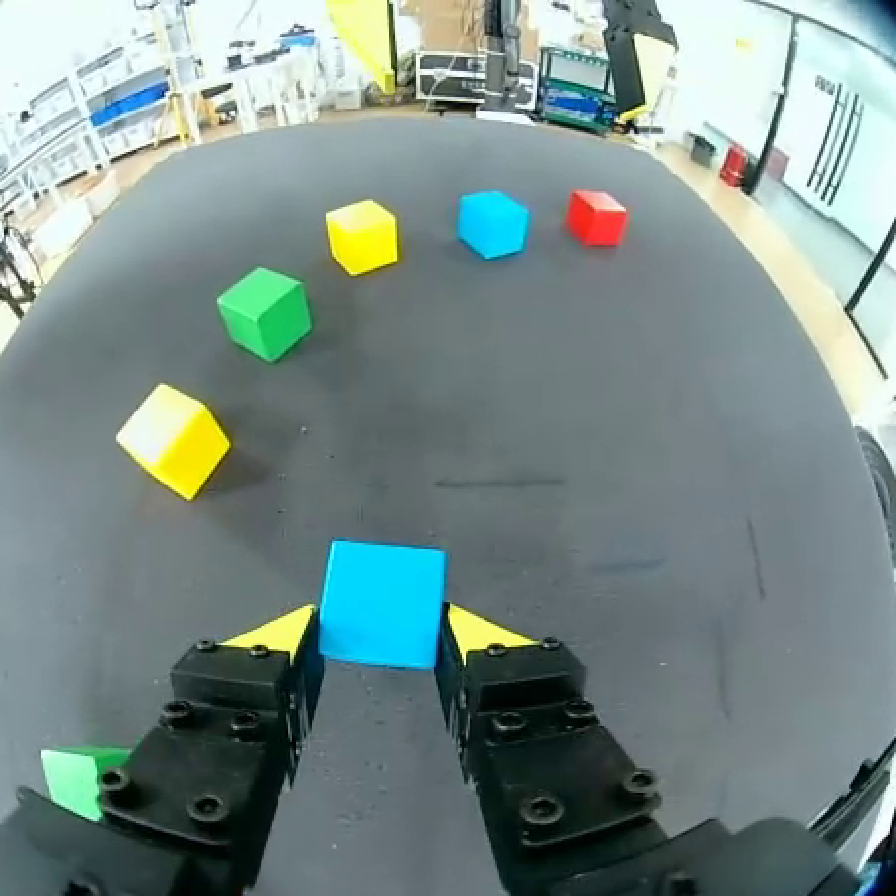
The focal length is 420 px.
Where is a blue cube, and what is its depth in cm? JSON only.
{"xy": [383, 602], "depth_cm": 9.9}
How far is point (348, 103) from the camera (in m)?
2.68
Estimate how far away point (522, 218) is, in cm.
20.9
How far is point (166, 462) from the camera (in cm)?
13.6
